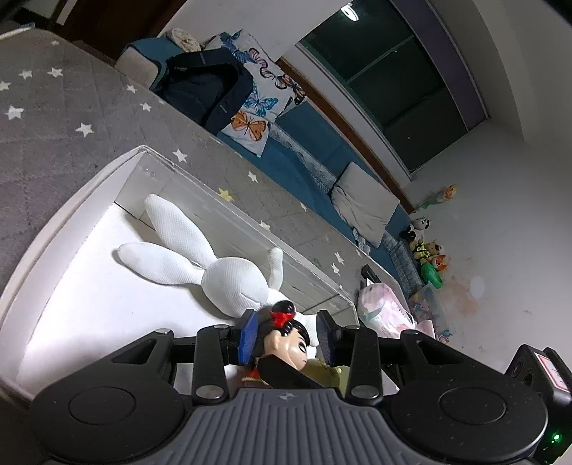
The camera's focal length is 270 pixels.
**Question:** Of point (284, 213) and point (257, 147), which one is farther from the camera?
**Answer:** Point (257, 147)

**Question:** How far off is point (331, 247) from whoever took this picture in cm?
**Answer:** 53.0 cm

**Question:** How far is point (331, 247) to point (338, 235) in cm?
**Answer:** 7.7 cm

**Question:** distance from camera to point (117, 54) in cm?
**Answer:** 125.6 cm

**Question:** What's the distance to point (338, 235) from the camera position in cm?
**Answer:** 59.7 cm

